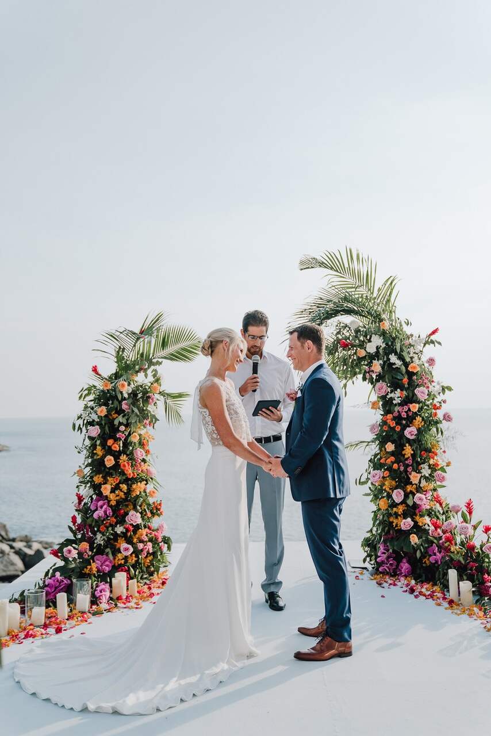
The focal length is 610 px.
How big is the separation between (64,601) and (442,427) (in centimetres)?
330

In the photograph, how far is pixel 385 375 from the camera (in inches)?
202

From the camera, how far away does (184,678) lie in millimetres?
3160

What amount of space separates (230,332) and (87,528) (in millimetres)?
2307

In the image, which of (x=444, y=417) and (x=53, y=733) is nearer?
(x=53, y=733)

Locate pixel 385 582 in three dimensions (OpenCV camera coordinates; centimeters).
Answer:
(117, 179, 508)

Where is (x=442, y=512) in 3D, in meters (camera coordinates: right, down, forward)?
(1.66, 1.21, 5.13)

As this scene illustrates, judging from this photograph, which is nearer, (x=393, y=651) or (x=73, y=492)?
(x=393, y=651)

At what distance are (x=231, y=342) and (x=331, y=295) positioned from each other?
1981 mm

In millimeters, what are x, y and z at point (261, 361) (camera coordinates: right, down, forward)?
(131, -53, 4879)

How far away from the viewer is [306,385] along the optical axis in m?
3.57

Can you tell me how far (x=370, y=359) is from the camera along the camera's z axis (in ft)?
17.1

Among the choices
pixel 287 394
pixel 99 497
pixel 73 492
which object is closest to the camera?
pixel 287 394

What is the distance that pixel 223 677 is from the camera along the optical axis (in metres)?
3.21

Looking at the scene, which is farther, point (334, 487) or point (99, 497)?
point (99, 497)

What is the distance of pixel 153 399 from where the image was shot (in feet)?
16.7

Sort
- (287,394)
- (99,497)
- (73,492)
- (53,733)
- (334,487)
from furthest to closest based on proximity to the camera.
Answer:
(73,492), (99,497), (287,394), (334,487), (53,733)

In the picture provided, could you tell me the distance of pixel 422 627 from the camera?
403 cm

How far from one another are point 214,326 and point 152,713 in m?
2.07

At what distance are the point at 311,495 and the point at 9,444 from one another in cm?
7588

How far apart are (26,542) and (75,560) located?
23.0ft

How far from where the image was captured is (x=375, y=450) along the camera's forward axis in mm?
5383

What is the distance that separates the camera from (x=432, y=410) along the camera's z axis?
203 inches
